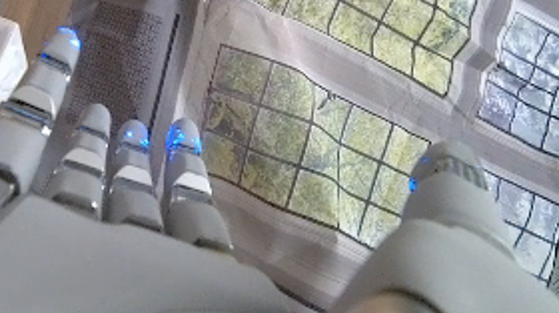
Give the 3D distance separating pixel [256, 166] and pixel [262, 90]. Roughly is fine. -> approx. 9 cm
How far away from the viewer does pixel [66, 4] sit? Roughly is fine. -> approx. 52 cm
Depth of pixel [112, 56] from the viewer? Roughly is fine. -> approx. 55 cm
Find the real distance, not the image one, between pixel [256, 204] and pixel [312, 288]. Roughly is fine. -> approx. 12 cm
So how far away from us is pixel [256, 204] in this picture? Roughly is fine. -> approx. 60 cm
